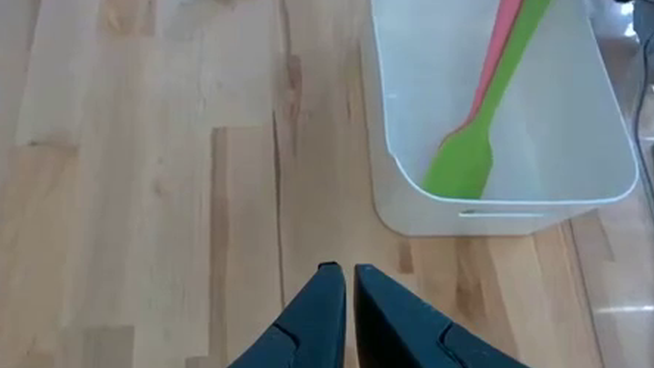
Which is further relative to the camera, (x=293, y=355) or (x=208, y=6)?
(x=208, y=6)

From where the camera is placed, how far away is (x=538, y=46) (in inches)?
13.87

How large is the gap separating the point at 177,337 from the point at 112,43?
22.3 cm

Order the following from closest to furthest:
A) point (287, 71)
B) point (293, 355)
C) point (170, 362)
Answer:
point (293, 355)
point (170, 362)
point (287, 71)

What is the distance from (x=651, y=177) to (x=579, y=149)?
0.103m

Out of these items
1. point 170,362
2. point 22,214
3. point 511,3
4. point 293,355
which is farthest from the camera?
point 511,3

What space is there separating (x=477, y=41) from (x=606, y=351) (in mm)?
244

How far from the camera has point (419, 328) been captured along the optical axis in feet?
0.239

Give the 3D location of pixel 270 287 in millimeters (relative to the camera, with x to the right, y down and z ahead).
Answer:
(-35, 65, 296)

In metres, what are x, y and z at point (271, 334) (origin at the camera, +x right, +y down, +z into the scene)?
(-0.008, 0.023, 0.071)

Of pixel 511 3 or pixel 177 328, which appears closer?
pixel 177 328

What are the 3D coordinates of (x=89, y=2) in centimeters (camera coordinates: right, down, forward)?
(-18.4, -14.0, 37.0)

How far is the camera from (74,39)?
35.3cm

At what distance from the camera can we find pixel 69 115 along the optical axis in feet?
1.072

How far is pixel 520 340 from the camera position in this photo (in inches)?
11.90

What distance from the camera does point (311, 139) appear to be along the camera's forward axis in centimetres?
34.4

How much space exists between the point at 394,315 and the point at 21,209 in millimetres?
298

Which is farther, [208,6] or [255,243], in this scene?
[208,6]

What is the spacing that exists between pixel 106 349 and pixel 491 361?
0.263m

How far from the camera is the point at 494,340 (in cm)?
30.0

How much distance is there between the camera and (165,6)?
377mm

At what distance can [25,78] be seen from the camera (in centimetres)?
33.4

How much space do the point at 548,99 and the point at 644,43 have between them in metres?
0.108
